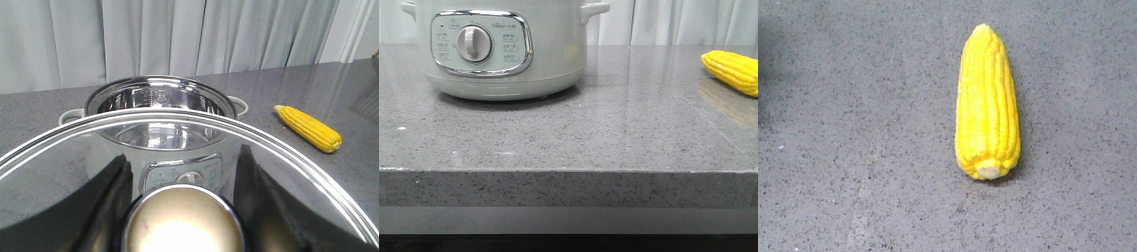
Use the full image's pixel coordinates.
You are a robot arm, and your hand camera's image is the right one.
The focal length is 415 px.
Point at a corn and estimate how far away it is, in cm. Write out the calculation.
Location: (988, 100)
Edge pixels: (957, 102), (1017, 102)
Apparent size = 1017 - 957 = 60 px
Physical size: about 4.9 cm
Depth = focal length * physical size / apparent size = 415 * 4.9 / 60 = 33.9 cm
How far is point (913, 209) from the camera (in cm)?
32.7
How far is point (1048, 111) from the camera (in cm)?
38.3
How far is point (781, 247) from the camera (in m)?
0.312
